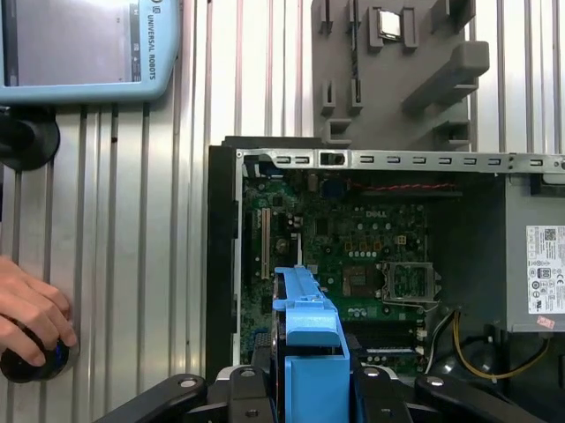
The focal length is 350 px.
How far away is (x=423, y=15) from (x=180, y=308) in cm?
50.4

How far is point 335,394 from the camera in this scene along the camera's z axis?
11.5cm

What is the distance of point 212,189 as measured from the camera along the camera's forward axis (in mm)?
278

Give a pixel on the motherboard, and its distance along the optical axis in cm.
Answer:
(353, 256), 43.8 cm

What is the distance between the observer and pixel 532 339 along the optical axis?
0.39 meters

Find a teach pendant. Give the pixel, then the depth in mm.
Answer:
(89, 48), 425 mm

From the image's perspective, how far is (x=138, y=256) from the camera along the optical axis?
44.7cm

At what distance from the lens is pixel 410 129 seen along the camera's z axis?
0.46m

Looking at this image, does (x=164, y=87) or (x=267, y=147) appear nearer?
(x=267, y=147)

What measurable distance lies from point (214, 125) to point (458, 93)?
31.4cm

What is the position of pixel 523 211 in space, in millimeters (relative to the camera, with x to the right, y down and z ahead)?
(214, -3, 306)

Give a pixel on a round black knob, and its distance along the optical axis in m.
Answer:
(26, 361), 0.370 m

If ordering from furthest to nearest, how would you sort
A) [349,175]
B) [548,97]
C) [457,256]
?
[548,97] > [457,256] > [349,175]

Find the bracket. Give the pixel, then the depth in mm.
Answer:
(309, 353), 123 mm

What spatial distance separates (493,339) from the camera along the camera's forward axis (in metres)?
0.45

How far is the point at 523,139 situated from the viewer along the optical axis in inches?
18.73

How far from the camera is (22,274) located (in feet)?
1.36

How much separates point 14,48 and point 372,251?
1.653 ft

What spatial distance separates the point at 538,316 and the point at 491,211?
99 mm

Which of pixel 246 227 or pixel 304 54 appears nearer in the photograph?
pixel 246 227

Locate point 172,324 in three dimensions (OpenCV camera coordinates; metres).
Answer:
(-0.138, 0.140, 0.447)
